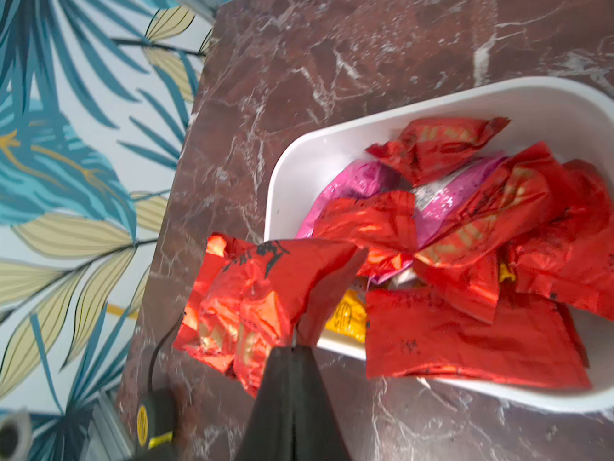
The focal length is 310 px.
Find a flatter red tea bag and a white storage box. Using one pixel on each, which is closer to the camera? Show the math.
Flatter red tea bag: at (567, 259), depth ≈ 16.6 cm
White storage box: at (558, 111), depth ≈ 18.7 cm
Compare the depths: 16.6 < 18.7
Closer to the camera: flatter red tea bag
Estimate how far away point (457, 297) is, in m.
0.18
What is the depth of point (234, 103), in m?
0.49
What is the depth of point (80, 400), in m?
0.57
